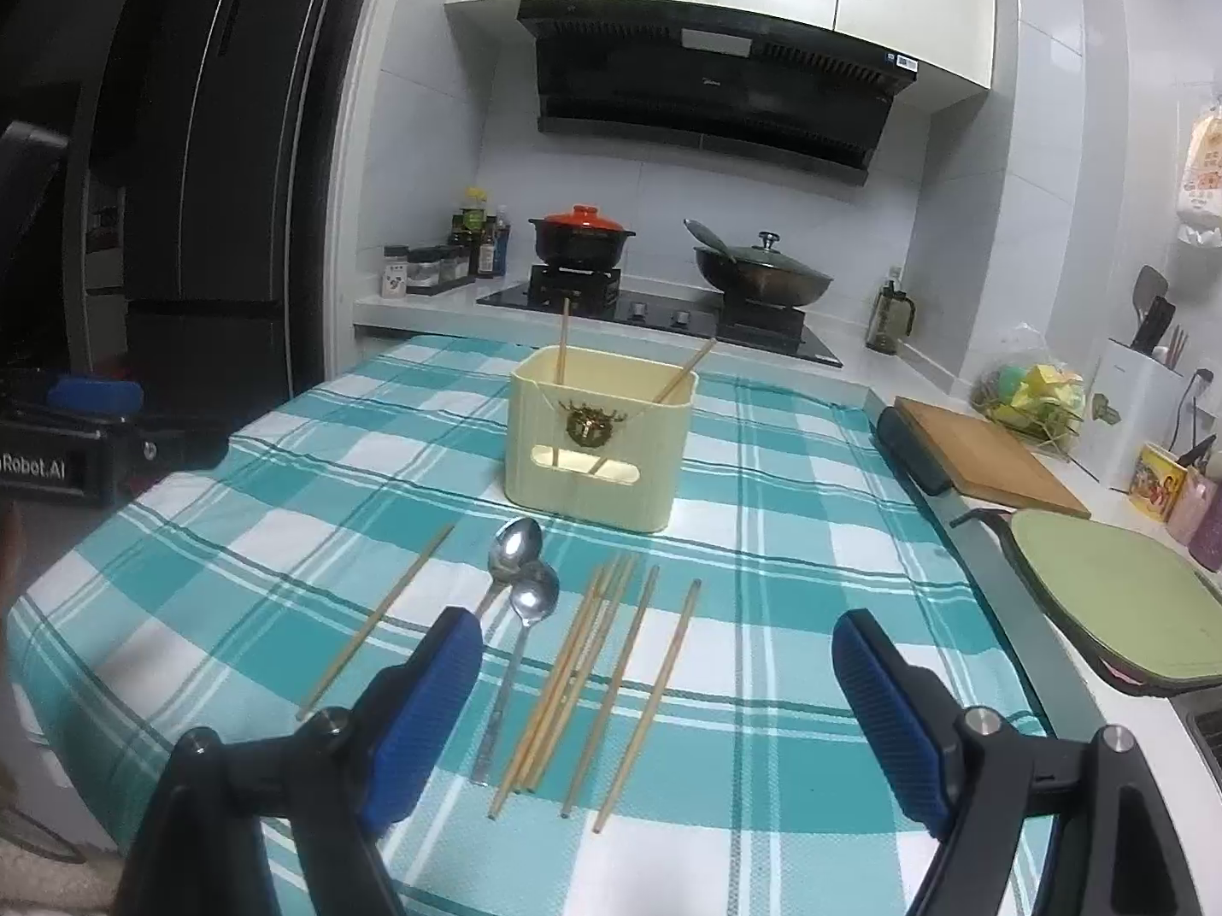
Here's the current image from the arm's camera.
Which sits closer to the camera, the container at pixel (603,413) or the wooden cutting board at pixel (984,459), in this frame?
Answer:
Looks like the container.
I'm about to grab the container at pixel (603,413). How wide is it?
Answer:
Something like 15.5 cm.
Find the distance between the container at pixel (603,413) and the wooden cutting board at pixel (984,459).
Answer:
~49.0 cm
